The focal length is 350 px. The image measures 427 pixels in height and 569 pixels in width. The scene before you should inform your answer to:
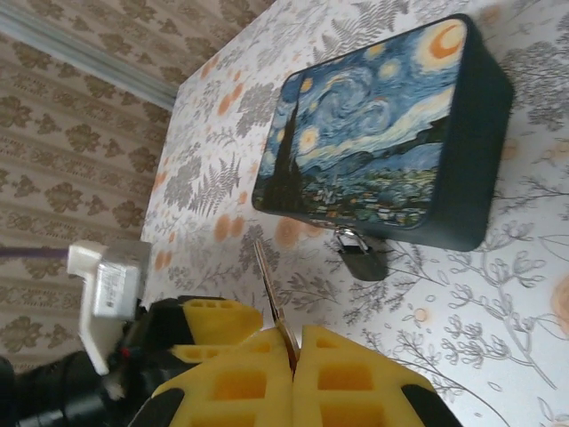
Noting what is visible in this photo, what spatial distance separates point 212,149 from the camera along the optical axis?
0.594 meters

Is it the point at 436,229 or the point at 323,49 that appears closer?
the point at 436,229

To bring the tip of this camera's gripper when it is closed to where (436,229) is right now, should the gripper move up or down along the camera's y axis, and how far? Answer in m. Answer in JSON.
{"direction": "up", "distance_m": 0.027}

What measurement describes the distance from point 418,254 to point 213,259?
30.6 centimetres

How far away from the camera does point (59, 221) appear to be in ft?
2.401

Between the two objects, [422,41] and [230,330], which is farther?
[230,330]

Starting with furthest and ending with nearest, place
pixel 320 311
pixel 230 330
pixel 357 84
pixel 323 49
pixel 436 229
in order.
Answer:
pixel 323 49 → pixel 320 311 → pixel 230 330 → pixel 357 84 → pixel 436 229

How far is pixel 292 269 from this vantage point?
1.171 feet

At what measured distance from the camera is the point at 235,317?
0.276m

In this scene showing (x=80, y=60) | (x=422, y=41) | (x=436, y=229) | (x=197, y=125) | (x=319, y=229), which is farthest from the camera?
(x=80, y=60)

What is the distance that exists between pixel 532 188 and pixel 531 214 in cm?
1.7

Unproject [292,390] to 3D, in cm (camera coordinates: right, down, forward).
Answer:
(0.1, 3.2, 6.2)

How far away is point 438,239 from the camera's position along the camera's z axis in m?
0.207

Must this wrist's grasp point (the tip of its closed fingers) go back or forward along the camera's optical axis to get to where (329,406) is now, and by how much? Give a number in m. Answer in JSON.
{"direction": "back", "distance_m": 0.035}

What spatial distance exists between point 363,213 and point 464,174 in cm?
6.0

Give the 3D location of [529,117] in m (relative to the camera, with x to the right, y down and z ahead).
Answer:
(0.157, -0.062, 0.222)

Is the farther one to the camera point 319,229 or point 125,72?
point 125,72

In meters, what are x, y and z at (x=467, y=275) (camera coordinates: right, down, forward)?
(0.118, 0.041, 0.226)

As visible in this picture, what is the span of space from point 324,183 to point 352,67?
89 mm

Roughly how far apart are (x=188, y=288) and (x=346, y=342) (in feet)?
1.556

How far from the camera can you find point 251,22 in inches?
24.22

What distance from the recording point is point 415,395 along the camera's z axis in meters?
0.059

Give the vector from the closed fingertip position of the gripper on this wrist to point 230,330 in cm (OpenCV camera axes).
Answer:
(-4.6, 5.8, 18.3)

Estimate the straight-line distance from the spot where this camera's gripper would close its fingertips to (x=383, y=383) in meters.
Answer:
0.035

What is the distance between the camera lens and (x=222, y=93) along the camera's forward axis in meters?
0.627

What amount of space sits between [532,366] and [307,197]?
16.7cm

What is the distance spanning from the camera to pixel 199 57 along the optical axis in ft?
2.492
